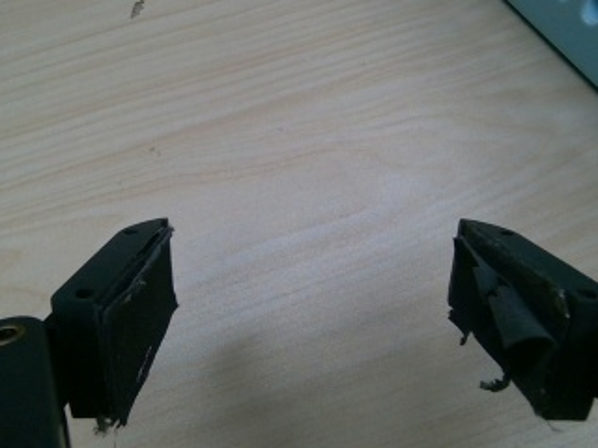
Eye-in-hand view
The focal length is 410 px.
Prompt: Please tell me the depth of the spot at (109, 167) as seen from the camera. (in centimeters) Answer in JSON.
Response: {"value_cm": 16.0}

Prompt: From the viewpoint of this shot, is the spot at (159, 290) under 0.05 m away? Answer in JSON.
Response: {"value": false}

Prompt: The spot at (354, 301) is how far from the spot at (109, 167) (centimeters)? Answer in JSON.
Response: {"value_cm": 11.0}

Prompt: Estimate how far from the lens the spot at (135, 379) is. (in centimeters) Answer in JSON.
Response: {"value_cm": 7.7}

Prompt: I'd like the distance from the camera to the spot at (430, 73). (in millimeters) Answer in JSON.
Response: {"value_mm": 170}

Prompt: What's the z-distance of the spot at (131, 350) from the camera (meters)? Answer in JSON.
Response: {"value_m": 0.075}

